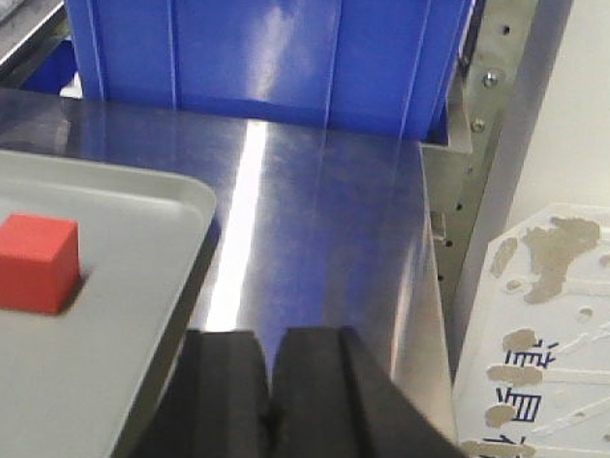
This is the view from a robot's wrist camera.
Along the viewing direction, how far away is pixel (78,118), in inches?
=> about 20.8 in
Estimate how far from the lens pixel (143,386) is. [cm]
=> about 29.5 cm
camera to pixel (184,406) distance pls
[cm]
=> about 9.2 cm
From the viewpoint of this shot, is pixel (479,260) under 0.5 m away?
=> nope
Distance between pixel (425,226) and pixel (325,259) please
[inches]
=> about 3.2 in
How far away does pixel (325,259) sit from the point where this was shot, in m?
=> about 0.396 m
